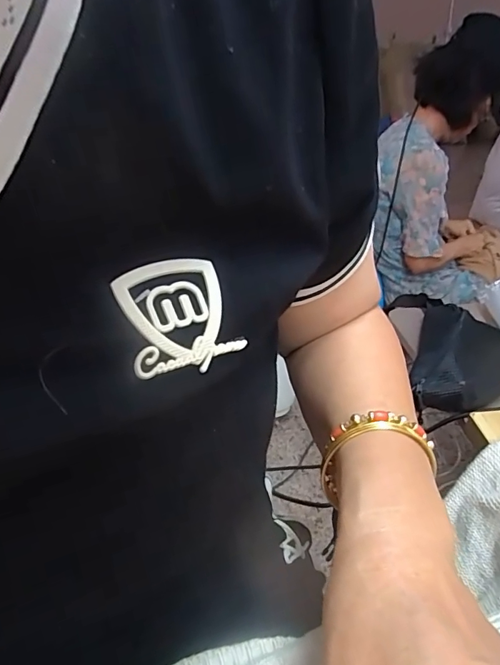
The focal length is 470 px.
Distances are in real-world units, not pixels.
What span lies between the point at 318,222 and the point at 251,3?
6.8 cm

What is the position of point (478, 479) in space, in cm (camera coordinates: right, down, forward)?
(14.4, 9.3, 26.8)

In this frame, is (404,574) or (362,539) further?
(362,539)

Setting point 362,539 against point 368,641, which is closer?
point 368,641

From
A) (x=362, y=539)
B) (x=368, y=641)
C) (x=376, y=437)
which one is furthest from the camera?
(x=376, y=437)

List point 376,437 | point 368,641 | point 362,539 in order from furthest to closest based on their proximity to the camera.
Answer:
point 376,437 → point 362,539 → point 368,641

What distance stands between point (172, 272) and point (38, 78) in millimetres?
58

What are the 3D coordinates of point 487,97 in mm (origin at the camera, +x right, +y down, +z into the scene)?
(619, -592, 1231)

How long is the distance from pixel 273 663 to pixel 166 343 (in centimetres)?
18.0

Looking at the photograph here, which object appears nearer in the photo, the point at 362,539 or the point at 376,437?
the point at 362,539

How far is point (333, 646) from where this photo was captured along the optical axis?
0.465 ft

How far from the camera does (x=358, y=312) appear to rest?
0.30 meters

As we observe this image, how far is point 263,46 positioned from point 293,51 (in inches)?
0.48

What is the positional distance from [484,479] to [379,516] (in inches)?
5.11

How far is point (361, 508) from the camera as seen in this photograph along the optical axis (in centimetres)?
18.2

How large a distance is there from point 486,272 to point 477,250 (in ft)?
0.33

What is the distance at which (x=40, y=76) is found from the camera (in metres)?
0.13

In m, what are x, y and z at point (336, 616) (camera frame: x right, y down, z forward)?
(0.030, 0.100, 0.149)

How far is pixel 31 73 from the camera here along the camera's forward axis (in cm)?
12.7

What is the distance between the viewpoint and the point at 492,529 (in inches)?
9.77

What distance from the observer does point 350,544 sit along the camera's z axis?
0.567 feet

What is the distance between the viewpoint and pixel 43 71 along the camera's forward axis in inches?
5.06

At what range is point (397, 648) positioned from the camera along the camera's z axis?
12.6cm
